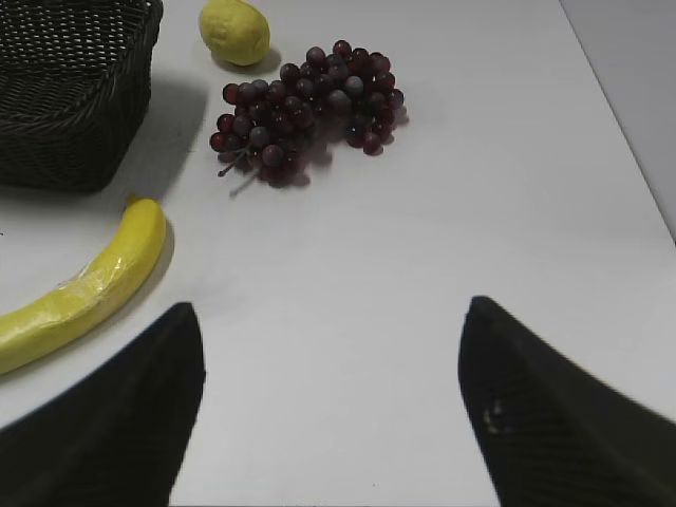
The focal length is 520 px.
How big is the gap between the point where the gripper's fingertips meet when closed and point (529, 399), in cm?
4.8

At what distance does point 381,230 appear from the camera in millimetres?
413

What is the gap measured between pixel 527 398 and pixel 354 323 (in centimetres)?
28.2

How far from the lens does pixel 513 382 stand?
92 mm

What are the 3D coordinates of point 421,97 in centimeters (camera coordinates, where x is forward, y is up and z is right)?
(51.1, 13.4, 8.0)

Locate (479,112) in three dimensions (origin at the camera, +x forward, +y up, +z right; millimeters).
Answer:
(498, 117, 133)

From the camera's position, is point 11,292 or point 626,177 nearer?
point 11,292

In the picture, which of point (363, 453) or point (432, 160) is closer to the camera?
point (363, 453)

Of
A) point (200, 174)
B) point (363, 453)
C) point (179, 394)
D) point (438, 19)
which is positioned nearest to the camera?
point (179, 394)

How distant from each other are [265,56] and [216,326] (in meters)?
0.317

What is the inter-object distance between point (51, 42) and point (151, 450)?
20.43 inches

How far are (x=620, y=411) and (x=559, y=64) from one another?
0.544 meters

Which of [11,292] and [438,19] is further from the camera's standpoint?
[438,19]

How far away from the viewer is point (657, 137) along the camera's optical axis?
480 mm

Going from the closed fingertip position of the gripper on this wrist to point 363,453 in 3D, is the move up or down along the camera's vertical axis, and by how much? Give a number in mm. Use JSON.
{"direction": "down", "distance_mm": 107}

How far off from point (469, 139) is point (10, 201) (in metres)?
0.398

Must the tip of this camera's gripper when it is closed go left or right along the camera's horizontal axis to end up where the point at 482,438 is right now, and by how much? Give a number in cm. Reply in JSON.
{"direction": "right", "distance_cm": 3.1}

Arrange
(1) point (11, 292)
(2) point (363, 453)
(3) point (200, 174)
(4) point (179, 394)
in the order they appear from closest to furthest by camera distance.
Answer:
(4) point (179, 394)
(2) point (363, 453)
(1) point (11, 292)
(3) point (200, 174)

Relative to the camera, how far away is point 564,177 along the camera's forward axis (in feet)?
1.471

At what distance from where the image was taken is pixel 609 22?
0.591 meters

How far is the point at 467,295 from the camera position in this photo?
0.379m

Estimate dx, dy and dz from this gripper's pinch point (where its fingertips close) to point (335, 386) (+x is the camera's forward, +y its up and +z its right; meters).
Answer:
(0.218, -0.074, -0.002)

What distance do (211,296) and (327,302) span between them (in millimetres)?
85

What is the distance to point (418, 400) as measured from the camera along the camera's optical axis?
333mm

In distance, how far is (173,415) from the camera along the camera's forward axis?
0.329 feet

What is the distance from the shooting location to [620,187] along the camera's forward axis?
443 millimetres

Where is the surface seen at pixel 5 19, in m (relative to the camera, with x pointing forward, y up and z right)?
(0.486, 0.201, -0.313)
